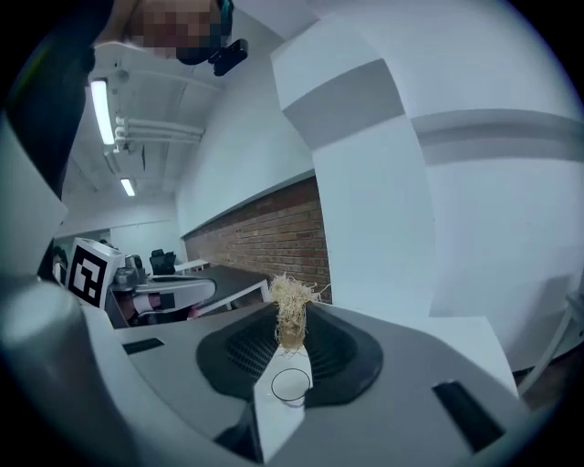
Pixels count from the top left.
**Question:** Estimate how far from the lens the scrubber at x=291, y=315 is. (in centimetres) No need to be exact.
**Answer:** 10 centimetres

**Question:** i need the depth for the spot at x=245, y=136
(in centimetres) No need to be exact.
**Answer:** 88 centimetres

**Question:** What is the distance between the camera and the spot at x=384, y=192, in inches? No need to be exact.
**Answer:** 16 inches

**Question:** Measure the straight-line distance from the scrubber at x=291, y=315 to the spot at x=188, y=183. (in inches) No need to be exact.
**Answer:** 115 inches

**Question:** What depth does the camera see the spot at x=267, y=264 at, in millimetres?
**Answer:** 1149 millimetres

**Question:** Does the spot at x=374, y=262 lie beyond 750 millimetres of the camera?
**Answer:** nope

